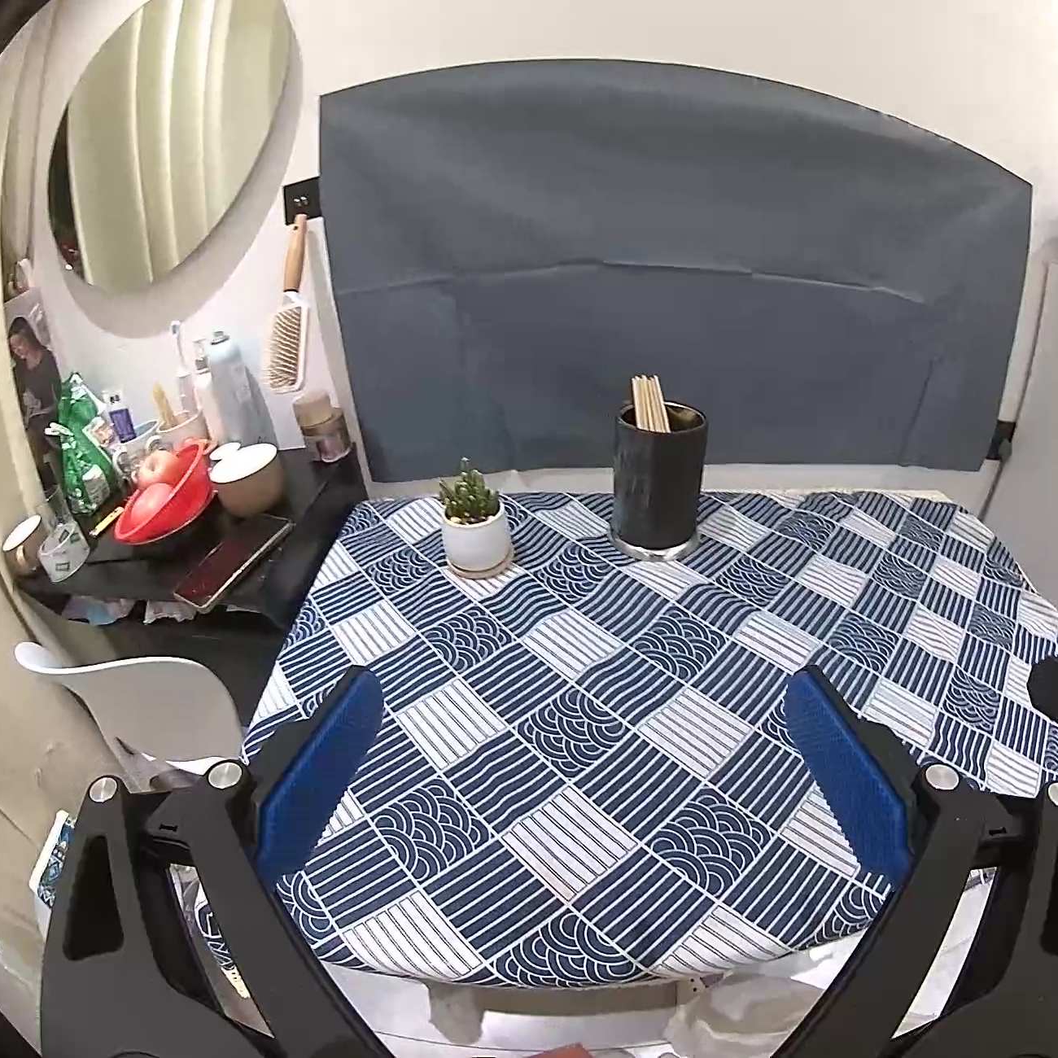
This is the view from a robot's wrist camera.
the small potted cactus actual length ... 13.7 cm.
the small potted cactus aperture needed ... 6.8 cm.
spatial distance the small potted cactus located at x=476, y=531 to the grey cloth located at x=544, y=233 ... 39.4 cm.
